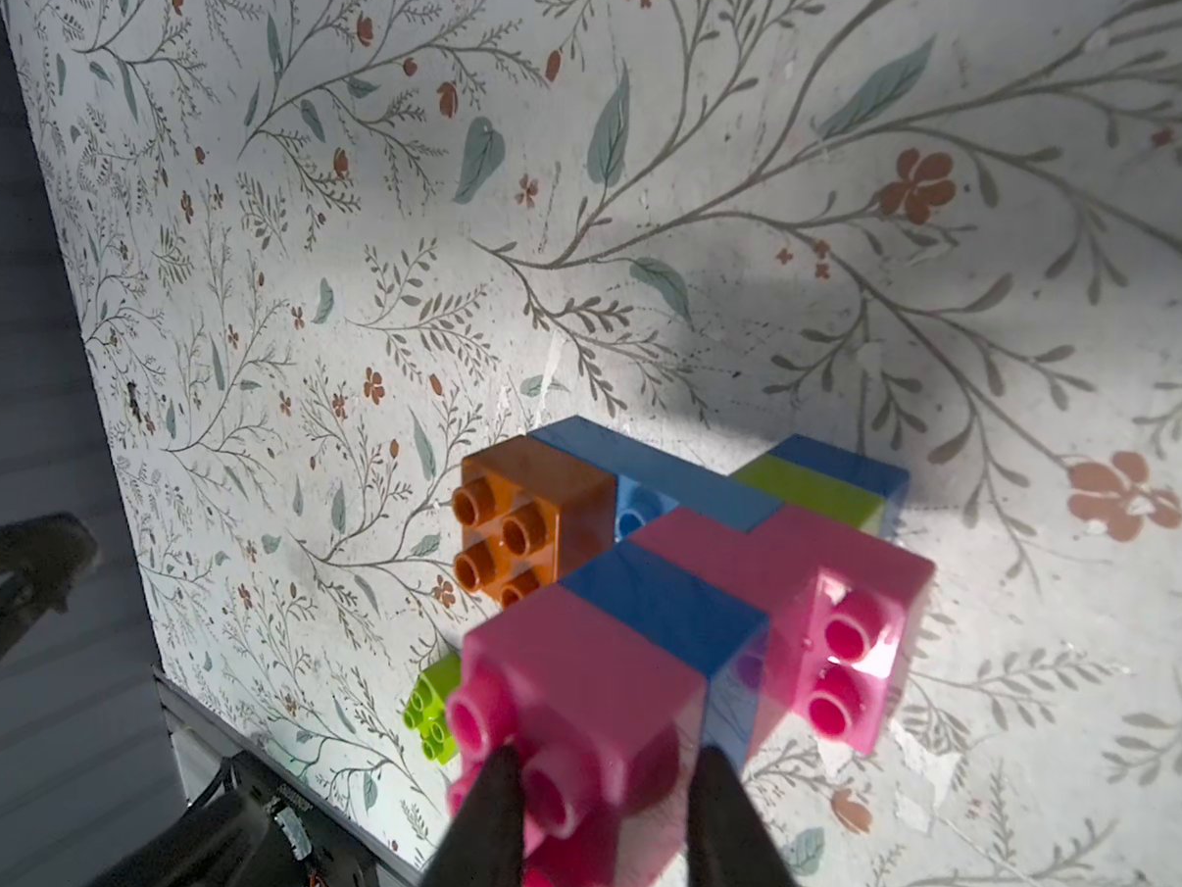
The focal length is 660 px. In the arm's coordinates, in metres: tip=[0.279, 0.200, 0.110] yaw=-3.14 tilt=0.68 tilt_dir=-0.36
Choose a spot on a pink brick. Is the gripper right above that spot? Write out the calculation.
Pink brick: at (569, 696)
Going straight down, the gripper lands at: (621, 781)
Error right in the picture ≈ -0.004 m
Error up in the picture ≈ 0.015 m
Picture right, in the arm's axes = (cos(yaw), sin(yaw)) = (cos(-3.14), sin(-3.14)) = (-1.000, -0.002)
Picture up, in the arm's axes = (-sin(yaw), cos(yaw)) = (0.002, -1.000)
Move = error right × picture right + error up × picture up = -0.004 × (-1.000, -0.002) + 0.015 × (0.002, -1.000) = (0.004, -0.015) m
Goal = tip + move = (0.279, 0.200) + (0.004, -0.015) = (0.283, 0.185) m
Distance to move = √(0.004² + (-0.015)²) = 0.016 m
Lined up (within 0.02 m)? 0.016 < 0.02, so yes
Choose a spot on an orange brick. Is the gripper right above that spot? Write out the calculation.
Orange brick: at (527, 522)
Going straight down, the gripper lands at: (621, 781)
Error right in the picture ≈ -0.046 m
Error up in the picture ≈ 0.016 m
Picture right, in the arm's axes = (cos(yaw), sin(yaw)) = (cos(-3.14), sin(-3.14)) = (-1.000, -0.002)
Picture up, in the arm's axes = (-sin(yaw), cos(yaw)) = (0.002, -1.000)
Move = error right × picture right + error up × picture up = -0.046 × (-1.000, -0.002) + 0.016 × (0.002, -1.000) = (0.046, -0.016) m
Goal = tip + move = (0.279, 0.200) + (0.046, -0.016) = (0.325, 0.184) m
Distance to move = √(0.046² + (-0.016)²) = 0.049 m
Lined up (within 0.02 m)? 0.049 ≥ 0.02, so no
